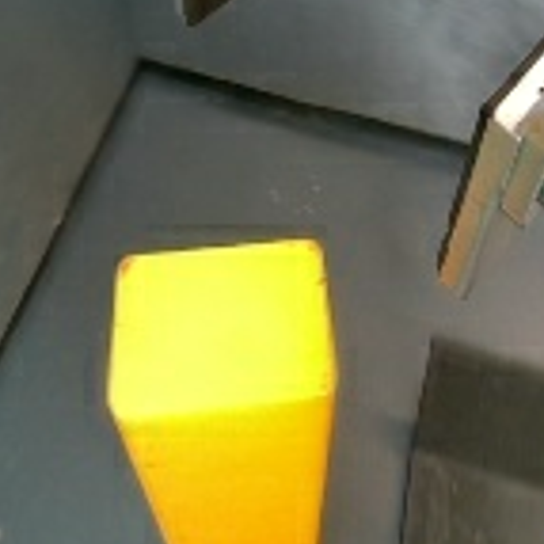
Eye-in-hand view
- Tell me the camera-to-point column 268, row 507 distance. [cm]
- Estimated at 17.4 centimeters.
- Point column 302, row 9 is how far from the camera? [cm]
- That's 36.3 centimeters.
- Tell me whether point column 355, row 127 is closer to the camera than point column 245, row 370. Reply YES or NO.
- NO
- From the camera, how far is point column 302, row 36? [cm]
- Depth: 36.5 centimeters.
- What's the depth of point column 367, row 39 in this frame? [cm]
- That's 35.7 centimeters.
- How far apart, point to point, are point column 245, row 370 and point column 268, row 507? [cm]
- Somewhere around 5.3 centimeters.
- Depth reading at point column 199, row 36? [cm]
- I'd say 38.0 centimeters.
